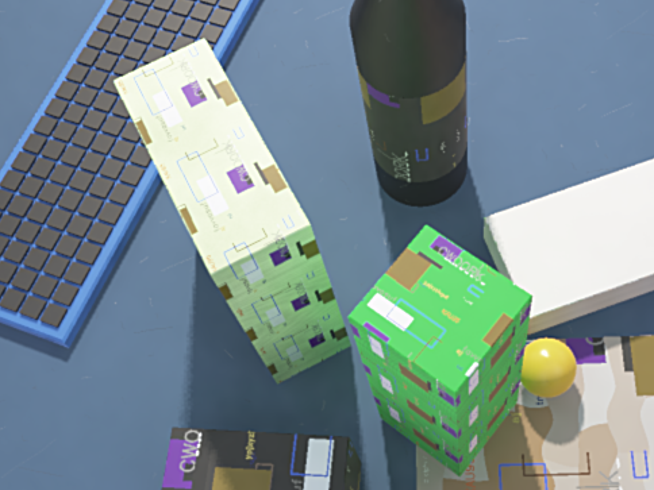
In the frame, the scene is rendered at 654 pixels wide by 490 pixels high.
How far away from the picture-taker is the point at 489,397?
0.574 metres

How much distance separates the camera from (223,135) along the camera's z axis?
1.899 feet

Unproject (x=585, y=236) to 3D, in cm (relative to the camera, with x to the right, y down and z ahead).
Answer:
(19.4, -0.6, 69.4)

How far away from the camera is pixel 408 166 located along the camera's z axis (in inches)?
28.00

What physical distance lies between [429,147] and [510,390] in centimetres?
18.8

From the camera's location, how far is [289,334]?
2.135 ft

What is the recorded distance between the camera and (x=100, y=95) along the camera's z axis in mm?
838

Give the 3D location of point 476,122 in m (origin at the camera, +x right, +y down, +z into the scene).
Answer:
(0.126, -0.104, 0.794)

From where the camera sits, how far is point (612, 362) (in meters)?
0.683

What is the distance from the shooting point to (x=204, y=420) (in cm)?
71.0

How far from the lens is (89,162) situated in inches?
31.82

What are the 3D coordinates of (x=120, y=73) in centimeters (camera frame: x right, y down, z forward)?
(-17.8, -14.9, 84.6)

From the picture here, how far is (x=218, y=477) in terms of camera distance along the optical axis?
61.2 cm
